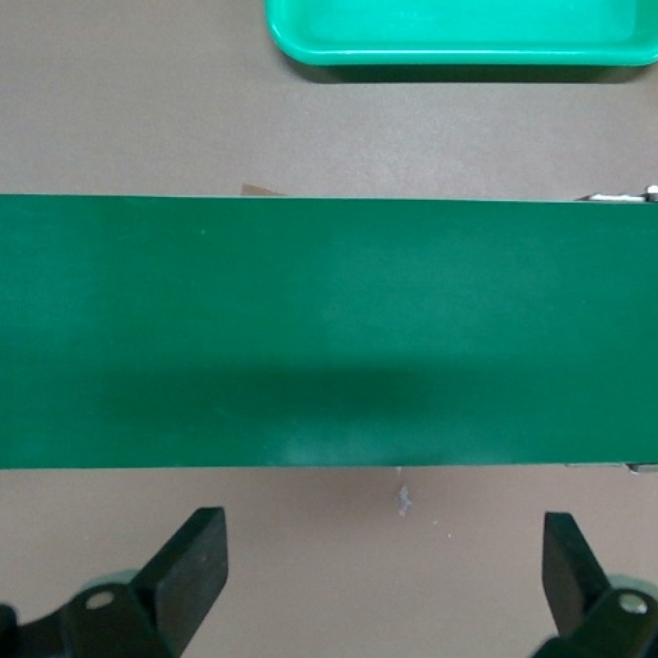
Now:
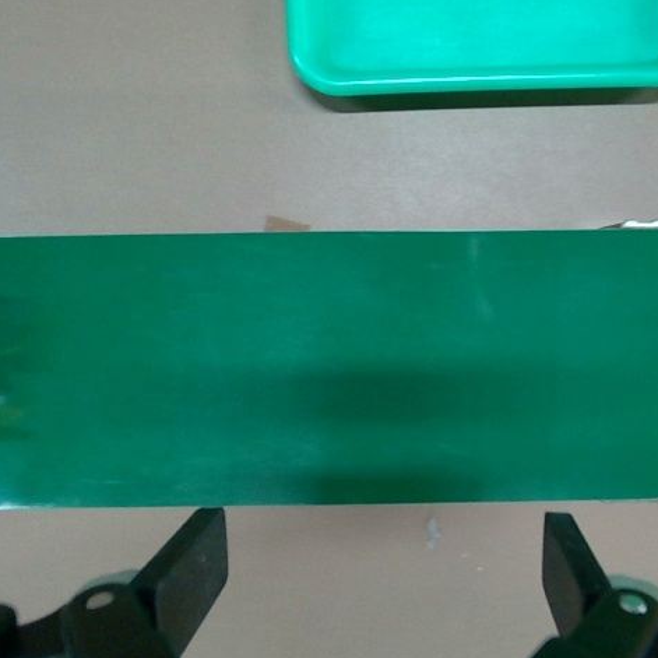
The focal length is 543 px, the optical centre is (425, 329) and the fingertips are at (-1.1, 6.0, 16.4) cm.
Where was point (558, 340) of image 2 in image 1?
[529, 308]
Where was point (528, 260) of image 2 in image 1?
[500, 229]
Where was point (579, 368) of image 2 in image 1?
[549, 336]
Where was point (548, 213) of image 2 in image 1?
[520, 188]
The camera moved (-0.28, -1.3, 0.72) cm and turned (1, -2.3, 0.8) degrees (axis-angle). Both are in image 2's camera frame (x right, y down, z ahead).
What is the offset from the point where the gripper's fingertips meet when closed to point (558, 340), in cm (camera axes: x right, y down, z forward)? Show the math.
Same point in image 1: (529, 308)
Lens distortion: small
With the camera's turn undone = (529, 308) rotated by (-1, 2.3, -0.8) degrees = (551, 316)
Parallax in y = 316 − 340 = -24 px
Pixels from centre = 316 − 329 = -13 px
Depth = (focal length × move down − pixels from centre × move ahead) / parallax = (543 × (-1.3) − (-13) × 0.72) / (-24) = (-705.9 − (-9.36)) / (-24) = -696.54 / (-24) = 29.0 cm
Right of the camera = (x − centre x) × depth / focal length = (558 − 425) × 29.0 / 543 = 7.1 cm
Down from the camera = (y − centre y) × depth / focal length = (340 − 329) × 29.0 / 543 = 0.6 cm
From the fingertips = (right, down, depth) − fingertips = (7.1, 0.6, 29.0) − (-1.1, 6.0, 16.4) = (8.2, -5.4, 12.6) cm
Between the fingers? no
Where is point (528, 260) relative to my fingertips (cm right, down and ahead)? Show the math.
Same point in image 1: (500, 229)
Lens distortion: small
With the camera's turn undone = (500, 229) rotated by (-1, 2.3, -0.8) degrees = (521, 237)
Parallax in y = 237 − 260 = -23 px
Pixels from centre = 237 − 329 = -92 px
Depth = (focal length × move down − pixels from centre × move ahead) / parallax = (543 × (-1.3) − (-92) × 0.72) / (-23) = (-705.9 − (-66.24)) / (-23) = -639.66 / (-23) = 27.8 cm
Right of the camera = (x − centre x) × depth / focal length = (528 − 425) × 27.8 / 543 = 5.3 cm
Down from the camera = (y − centre y) × depth / focal length = (260 − 329) × 27.8 / 543 = -3.5 cm
From the fingertips = (right, down, depth) − fingertips = (5.3, -3.5, 27.8) − (-1.1, 6.0, 16.4) = (6.4, -9.5, 11.4) cm
Between the fingers? no
